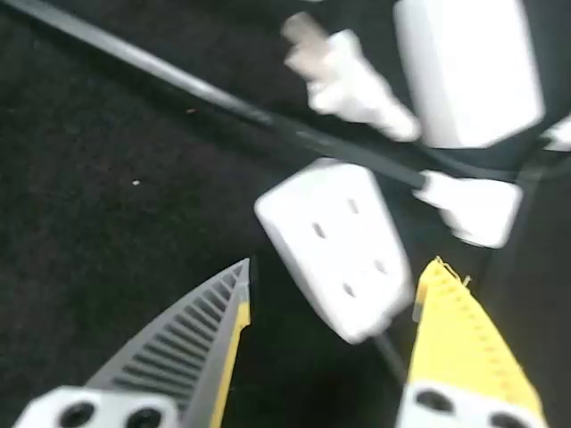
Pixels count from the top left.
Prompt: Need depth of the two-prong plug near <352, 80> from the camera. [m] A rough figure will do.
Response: about 0.12 metres

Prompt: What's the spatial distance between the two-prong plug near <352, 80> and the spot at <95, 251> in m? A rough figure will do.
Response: about 0.08 metres

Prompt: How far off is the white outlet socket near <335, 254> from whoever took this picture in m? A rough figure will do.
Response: about 0.12 metres

